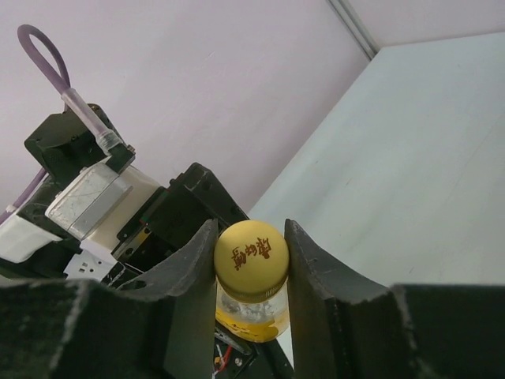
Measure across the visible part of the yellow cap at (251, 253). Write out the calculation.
Actual span ≈ 3.2 cm
Edges: (251, 220), (251, 302)
Span in the image = 302 − 220 = 82 px
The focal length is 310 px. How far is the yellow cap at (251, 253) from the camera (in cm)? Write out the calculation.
Distance = focal length × actual span ÷ span in the image = 310 × 3.2 ÷ 82 = 12.1 cm
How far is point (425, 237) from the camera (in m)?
0.45
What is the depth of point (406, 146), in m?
0.58
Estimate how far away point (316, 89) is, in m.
0.88
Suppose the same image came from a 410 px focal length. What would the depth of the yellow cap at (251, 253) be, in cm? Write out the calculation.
Distance = focal length × actual span ÷ span in the image = 410 × 3.2 ÷ 82 = 16.0 cm
